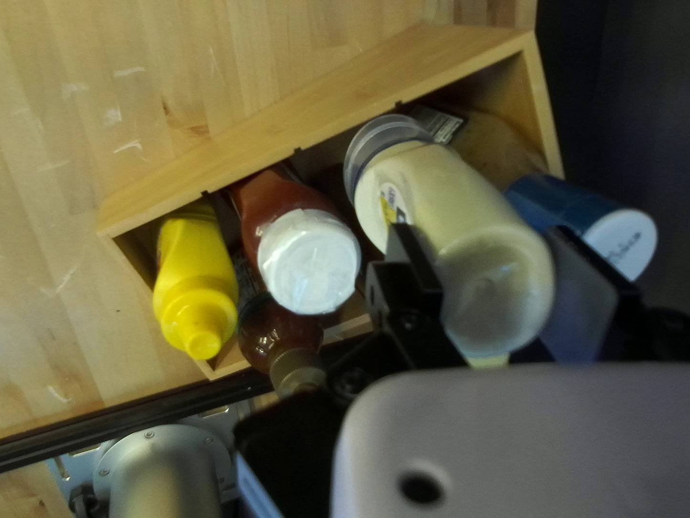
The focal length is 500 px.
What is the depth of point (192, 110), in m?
0.359
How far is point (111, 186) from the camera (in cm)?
36.8
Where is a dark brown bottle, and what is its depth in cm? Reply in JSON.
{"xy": [277, 332], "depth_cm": 30.5}
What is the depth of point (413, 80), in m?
0.285
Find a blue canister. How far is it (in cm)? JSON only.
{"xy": [559, 206], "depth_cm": 22.7}
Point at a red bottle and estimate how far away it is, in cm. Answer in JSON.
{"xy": [281, 206], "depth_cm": 26.8}
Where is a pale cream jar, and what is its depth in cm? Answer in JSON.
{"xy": [458, 230], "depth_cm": 14.5}
